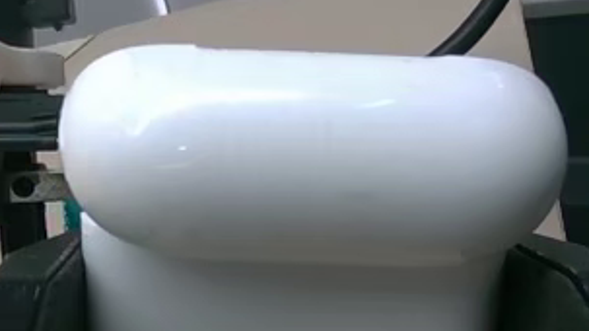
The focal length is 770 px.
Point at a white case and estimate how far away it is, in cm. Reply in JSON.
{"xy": [311, 191], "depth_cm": 7.2}
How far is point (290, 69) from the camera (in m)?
0.075
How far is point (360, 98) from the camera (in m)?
0.072
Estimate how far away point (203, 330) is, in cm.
8.5
